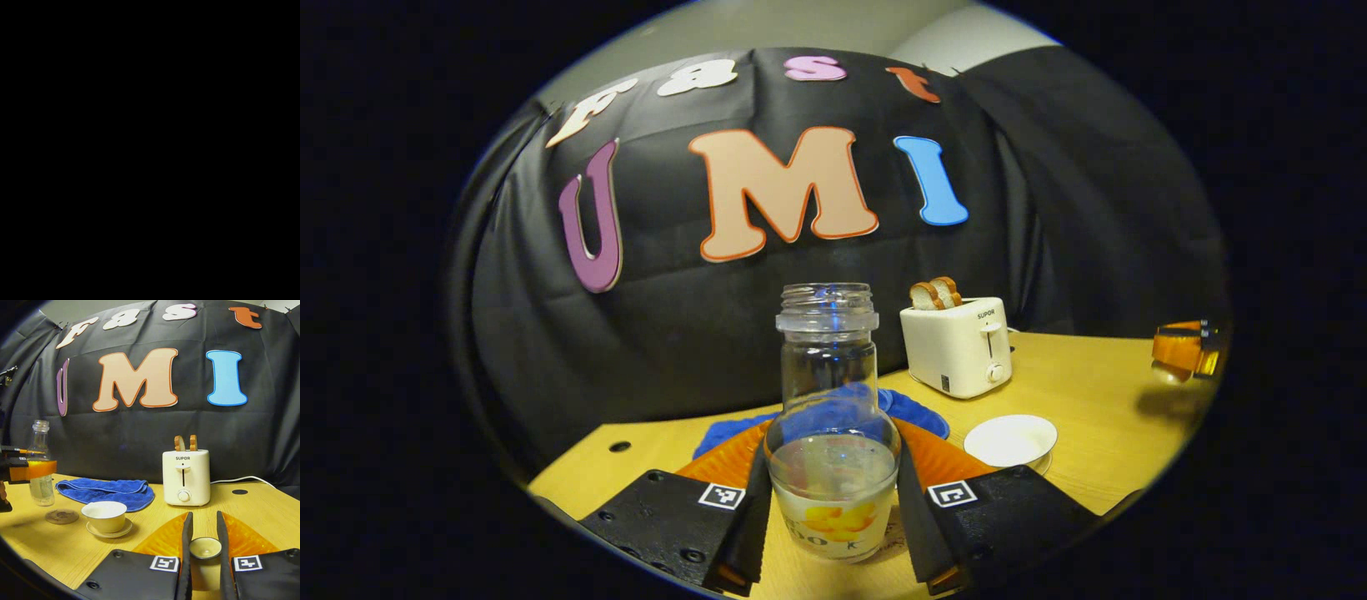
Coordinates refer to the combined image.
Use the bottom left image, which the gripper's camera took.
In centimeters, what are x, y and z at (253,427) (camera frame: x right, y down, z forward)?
(41.3, -10.5, 54.3)

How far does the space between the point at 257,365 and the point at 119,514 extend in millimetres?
827

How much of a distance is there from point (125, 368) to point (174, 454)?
53.7 centimetres

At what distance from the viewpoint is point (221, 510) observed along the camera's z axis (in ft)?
1.209

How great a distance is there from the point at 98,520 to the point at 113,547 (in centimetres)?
6.2

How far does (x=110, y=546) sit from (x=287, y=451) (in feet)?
2.415

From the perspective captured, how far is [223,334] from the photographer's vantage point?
1.819 feet

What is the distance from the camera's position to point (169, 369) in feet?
2.055

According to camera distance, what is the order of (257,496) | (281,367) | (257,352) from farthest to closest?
(257,352), (281,367), (257,496)

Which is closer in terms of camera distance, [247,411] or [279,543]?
[279,543]

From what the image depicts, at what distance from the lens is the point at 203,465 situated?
0.407 meters

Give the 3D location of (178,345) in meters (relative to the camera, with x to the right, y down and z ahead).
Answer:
(0.087, -0.565, 0.610)

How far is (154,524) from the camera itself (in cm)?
33.5

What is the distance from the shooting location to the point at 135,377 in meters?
0.658

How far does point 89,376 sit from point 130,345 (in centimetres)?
27.0

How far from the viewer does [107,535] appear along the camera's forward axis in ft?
0.869

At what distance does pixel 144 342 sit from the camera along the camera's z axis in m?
0.651

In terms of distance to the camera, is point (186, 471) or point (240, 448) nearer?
point (186, 471)

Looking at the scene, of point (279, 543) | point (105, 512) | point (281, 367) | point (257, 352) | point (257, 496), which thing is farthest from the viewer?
point (257, 352)

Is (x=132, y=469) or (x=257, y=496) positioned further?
(x=132, y=469)

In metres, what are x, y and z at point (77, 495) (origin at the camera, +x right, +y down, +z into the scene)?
(-0.270, 0.173, 0.507)

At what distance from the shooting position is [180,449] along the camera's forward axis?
20.57 inches

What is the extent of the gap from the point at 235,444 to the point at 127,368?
630 mm
